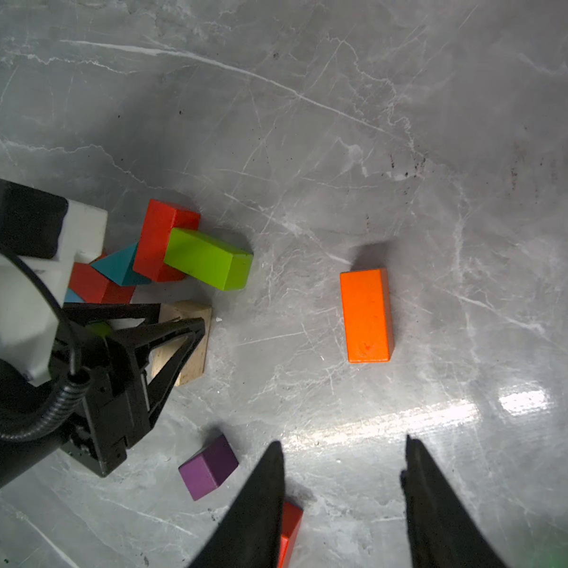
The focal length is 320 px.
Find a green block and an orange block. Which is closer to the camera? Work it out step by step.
Green block: pixel (203, 257), depth ~ 25.3 cm
Orange block: pixel (364, 287), depth ~ 21.9 cm
Depths: 21.9 < 25.3
Answer: orange block
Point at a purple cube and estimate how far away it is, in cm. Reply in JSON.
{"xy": [213, 464], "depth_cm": 26.5}
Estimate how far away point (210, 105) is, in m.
0.280
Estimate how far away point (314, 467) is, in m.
0.266
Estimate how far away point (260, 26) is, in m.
0.265
